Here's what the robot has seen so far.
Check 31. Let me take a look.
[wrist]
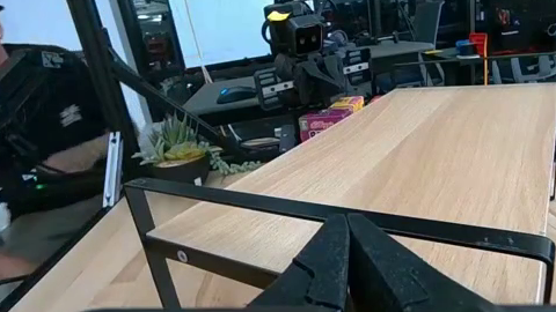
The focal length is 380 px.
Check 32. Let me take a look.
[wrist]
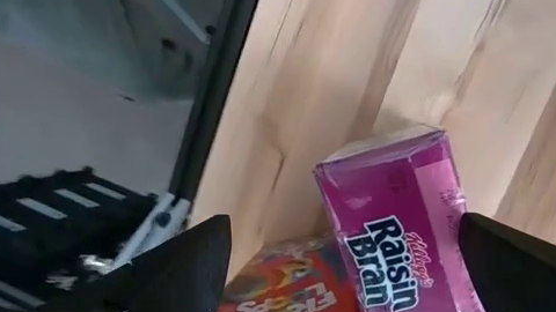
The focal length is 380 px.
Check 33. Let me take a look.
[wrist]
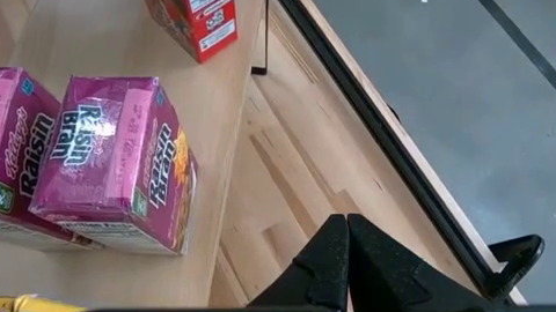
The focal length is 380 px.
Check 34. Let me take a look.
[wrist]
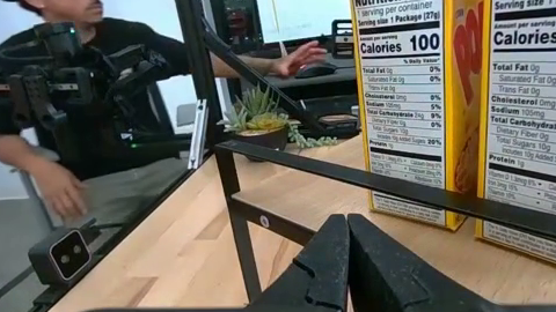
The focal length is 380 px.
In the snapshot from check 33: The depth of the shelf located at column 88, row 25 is 354 millimetres.
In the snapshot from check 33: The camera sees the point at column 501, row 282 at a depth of 386 millimetres.
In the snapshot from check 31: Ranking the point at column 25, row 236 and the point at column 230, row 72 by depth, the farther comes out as the point at column 230, row 72.
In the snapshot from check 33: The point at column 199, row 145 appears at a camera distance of 313 millimetres.
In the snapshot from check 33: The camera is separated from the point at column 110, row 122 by 183 millimetres.
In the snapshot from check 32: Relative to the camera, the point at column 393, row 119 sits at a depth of 227 millimetres.
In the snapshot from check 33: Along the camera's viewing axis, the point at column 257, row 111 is 491 millimetres out.
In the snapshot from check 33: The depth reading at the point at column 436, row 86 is 1534 millimetres.
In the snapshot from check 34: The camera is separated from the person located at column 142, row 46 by 1029 millimetres.
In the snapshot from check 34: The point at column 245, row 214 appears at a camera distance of 219 millimetres.
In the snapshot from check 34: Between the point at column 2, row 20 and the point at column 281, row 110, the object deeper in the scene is the point at column 2, row 20.
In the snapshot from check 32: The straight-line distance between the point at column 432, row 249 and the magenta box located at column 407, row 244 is 8 millimetres.
